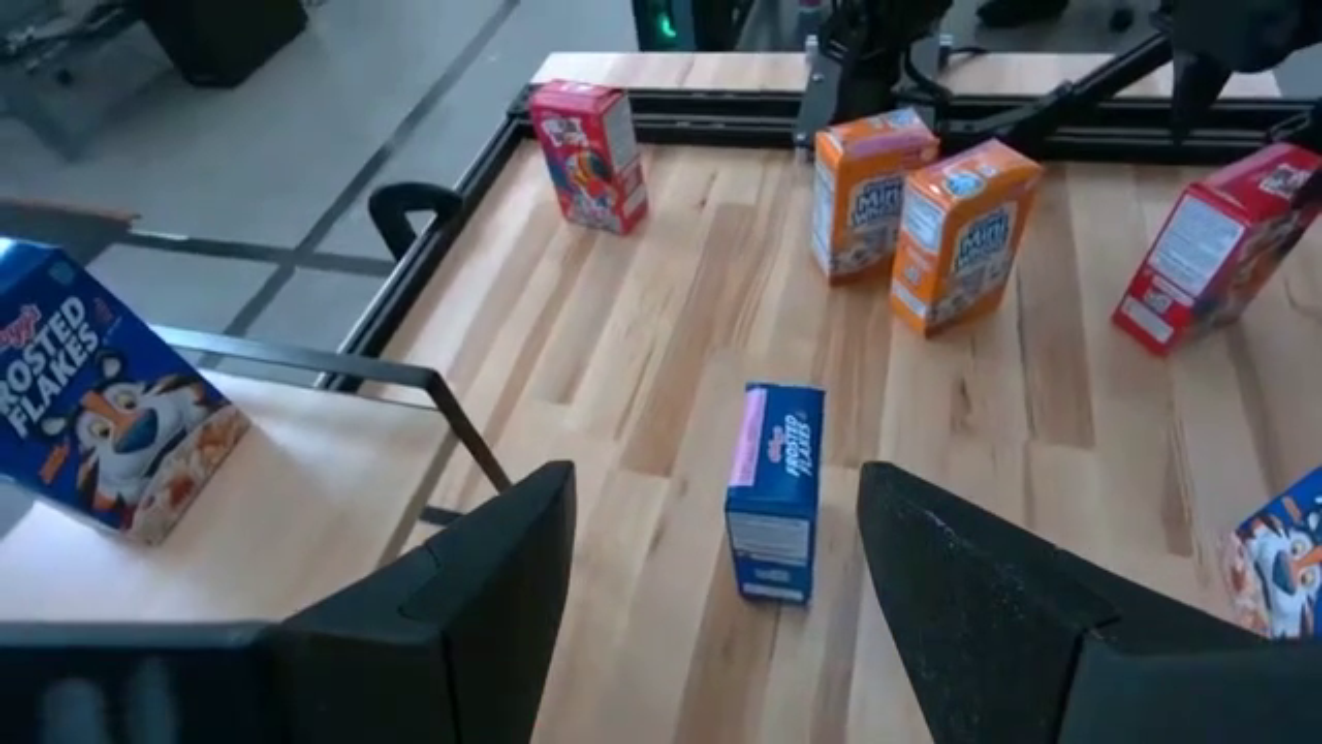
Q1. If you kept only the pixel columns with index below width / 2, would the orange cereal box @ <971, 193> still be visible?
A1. no

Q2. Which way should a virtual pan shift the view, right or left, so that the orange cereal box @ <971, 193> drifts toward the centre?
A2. right

